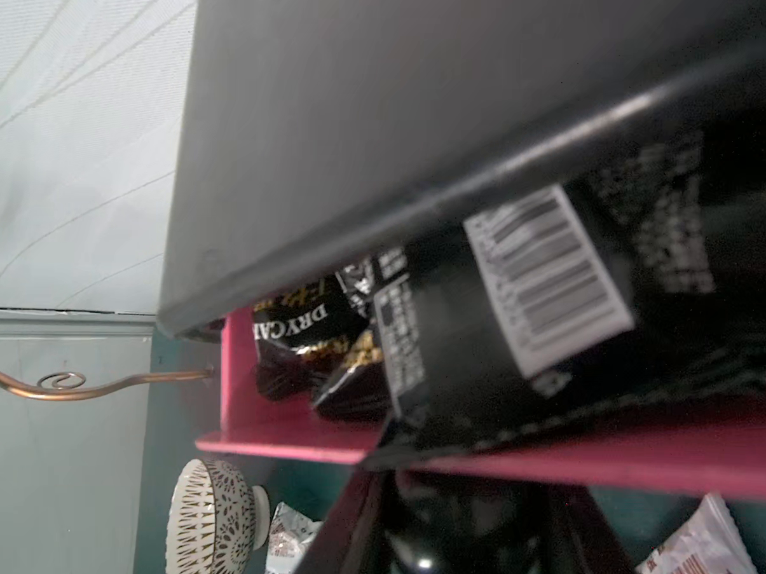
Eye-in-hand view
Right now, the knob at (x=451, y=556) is 26 millimetres from the gripper tips.
